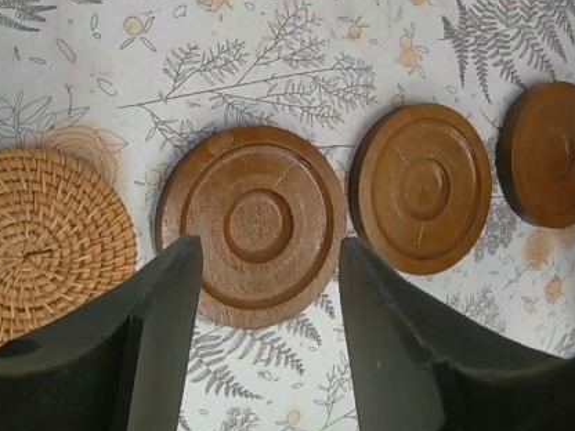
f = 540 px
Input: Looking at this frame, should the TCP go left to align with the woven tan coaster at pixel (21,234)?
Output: yes
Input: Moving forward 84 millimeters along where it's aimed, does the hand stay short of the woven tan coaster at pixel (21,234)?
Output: no
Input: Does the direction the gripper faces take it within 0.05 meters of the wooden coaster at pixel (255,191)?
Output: no
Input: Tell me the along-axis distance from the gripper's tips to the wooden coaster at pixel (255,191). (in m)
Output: 0.099 meters
